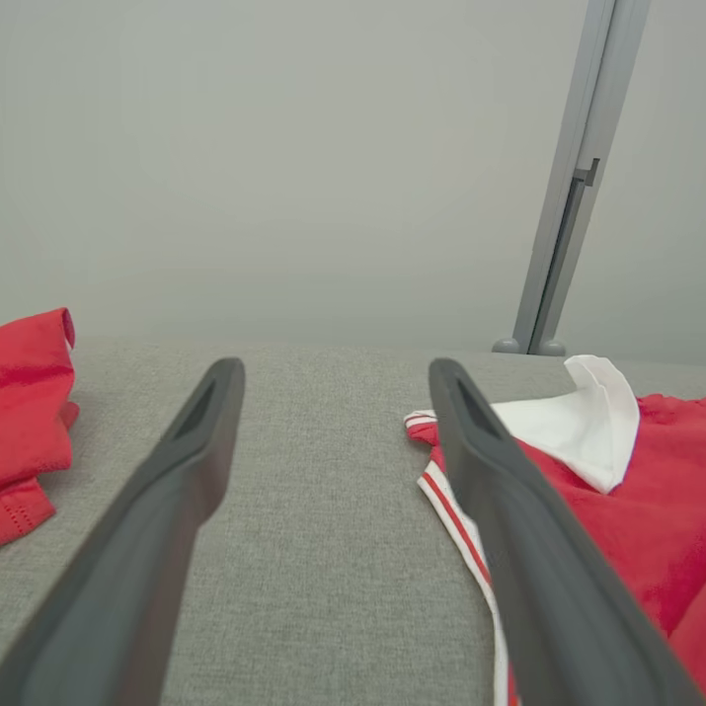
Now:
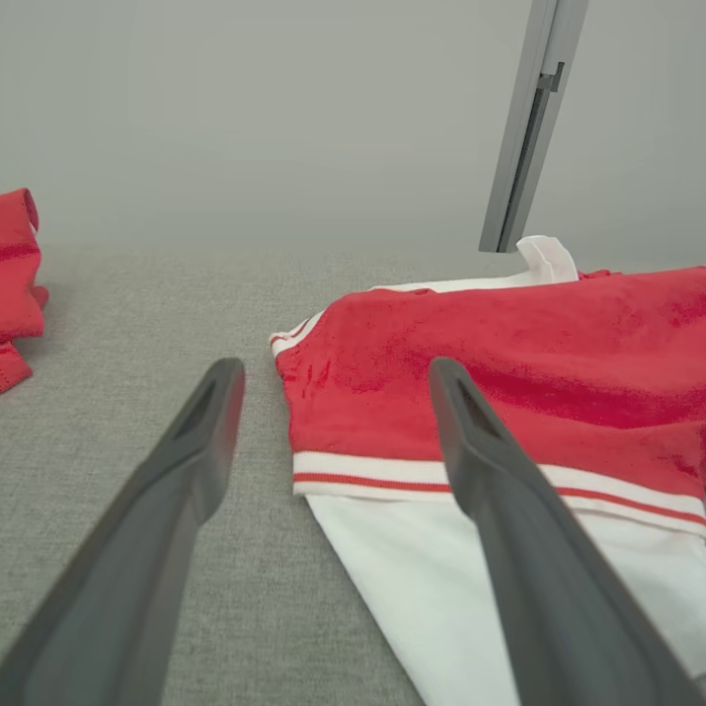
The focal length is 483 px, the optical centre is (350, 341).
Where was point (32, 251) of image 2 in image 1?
[66, 371]
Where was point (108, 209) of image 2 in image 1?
[143, 291]
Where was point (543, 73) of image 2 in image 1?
[578, 168]
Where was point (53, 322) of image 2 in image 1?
[81, 444]
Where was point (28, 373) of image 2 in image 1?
[51, 513]
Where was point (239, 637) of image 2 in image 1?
out of view
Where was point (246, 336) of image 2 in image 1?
[279, 469]
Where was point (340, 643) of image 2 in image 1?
out of view
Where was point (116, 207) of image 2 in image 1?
[151, 290]
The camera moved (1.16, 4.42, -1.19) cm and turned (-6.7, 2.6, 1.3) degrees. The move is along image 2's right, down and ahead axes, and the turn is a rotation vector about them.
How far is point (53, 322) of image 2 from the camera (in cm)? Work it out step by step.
In image 1: (81, 444)
Lens distortion: small
Corrected for the turn = (81, 444) rotated by (6.7, -2.6, -1.3) degrees = (59, 394)
Shift in y = 394 - 322 = 72 px
Pixels from centre = 394 - 341 = 53 px
Depth = (focal length * move down - pixels from centre * move ahead) / shift = (483 * 4.42 - 53 * (-1.19)) / 72 = (2134.86 - (-63.07)) / 72 = 2197.93 / 72 = 30.5 cm
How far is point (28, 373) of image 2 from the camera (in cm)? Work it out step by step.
In image 1: (51, 513)
Lens distortion: small
Corrected for the turn = (51, 513) rotated by (6.7, -2.6, -1.3) degrees = (34, 462)
Shift in y = 462 - 373 = 89 px
Pixels from centre = 462 - 341 = 121 px
Depth = (focal length * move down - pixels from centre * move ahead) / shift = (483 * 4.42 - 121 * (-1.19)) / 89 = (2134.86 - (-143.99)) / 89 = 2278.85 / 89 = 25.6 cm
